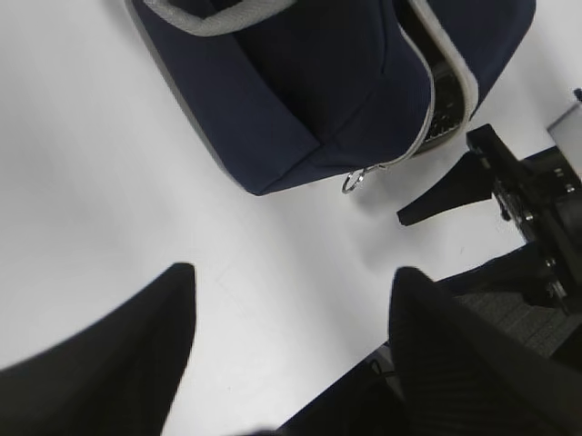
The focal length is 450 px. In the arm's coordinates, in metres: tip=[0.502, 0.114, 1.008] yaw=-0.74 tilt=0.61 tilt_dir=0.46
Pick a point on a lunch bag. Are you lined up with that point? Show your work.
Lunch bag: pixel (300, 92)
Spot straight below the gripper: (222, 306)
Gap right in the image ≈ 0.025 m
Gap up in the image ≈ 0.116 m
Image right, in the arm's axes = (cos(yaw), sin(yaw)) = (cos(-0.74), sin(-0.74)) = (0.738, -0.674)
Image up, in the arm's axes = (-sin(yaw), cos(yaw)) = (0.674, 0.738)
Move = gap right × image right + gap up × image up = 0.025 × (0.738, -0.674) + 0.116 × (0.674, 0.738) = (0.097, 0.069) m
Goal = tip + move = (0.502, 0.114) + (0.097, 0.069) = (0.599, 0.183) m
Length of the move = √(0.097² + 0.069²) = 0.119 m
Lined up (within 0.02 m)? 0.119 ≥ 0.02, so no
